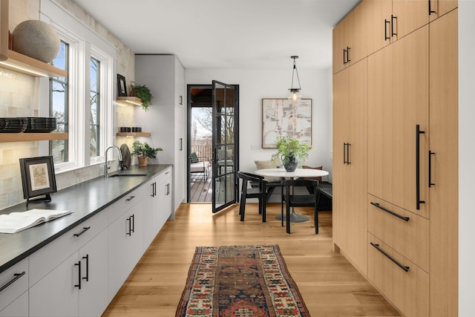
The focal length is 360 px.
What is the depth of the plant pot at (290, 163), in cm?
538.3
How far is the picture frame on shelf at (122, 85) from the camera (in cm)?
481.8
